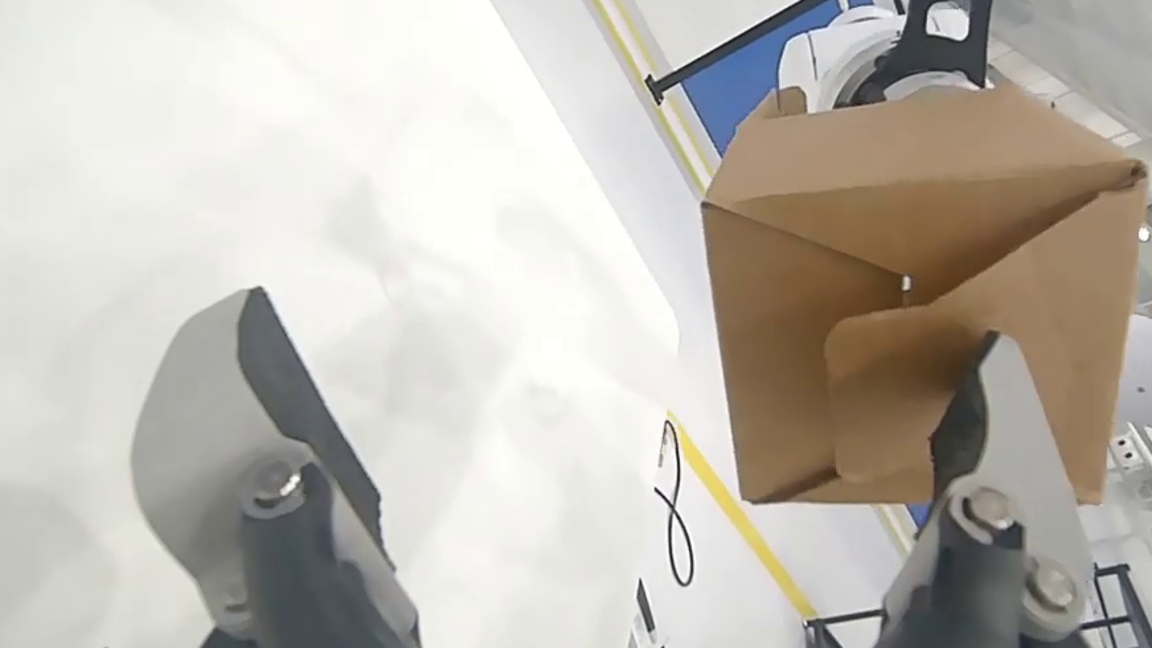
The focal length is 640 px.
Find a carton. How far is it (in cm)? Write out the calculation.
Pixel: (869, 238)
Edges: (712, 296), (1134, 294)
Apparent size = sqrt((1134 - 712)^2 + (296 - 294)^2) = 422 px
Actual size ≈ 8.2 cm
Distance = focal length * actual size / apparent size = 640 * 8.2 / 422 = 12.4 cm
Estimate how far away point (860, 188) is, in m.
0.122
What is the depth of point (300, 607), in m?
0.064
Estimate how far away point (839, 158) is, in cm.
14.0
